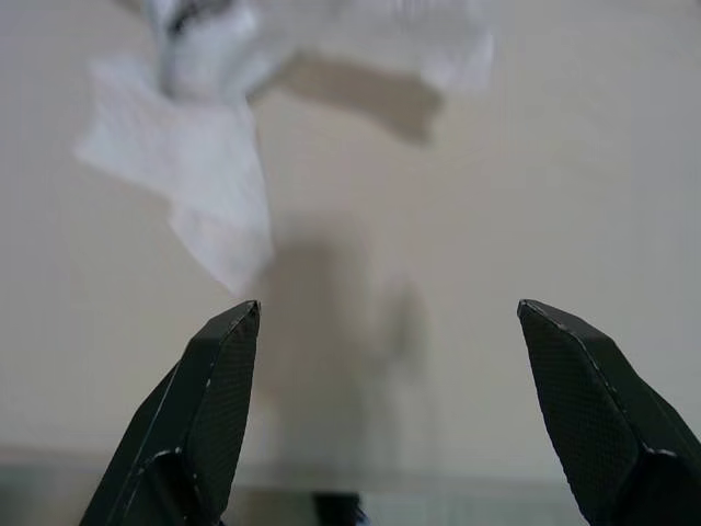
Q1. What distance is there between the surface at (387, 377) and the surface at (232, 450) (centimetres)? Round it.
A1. 19 cm.

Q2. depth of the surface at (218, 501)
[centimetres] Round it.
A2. 7 cm.

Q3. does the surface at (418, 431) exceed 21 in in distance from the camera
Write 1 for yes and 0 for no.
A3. 0

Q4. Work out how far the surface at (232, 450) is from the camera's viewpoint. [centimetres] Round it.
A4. 8 cm.

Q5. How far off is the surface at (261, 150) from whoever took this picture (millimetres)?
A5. 298 mm.

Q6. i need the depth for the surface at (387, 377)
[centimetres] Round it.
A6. 27 cm.

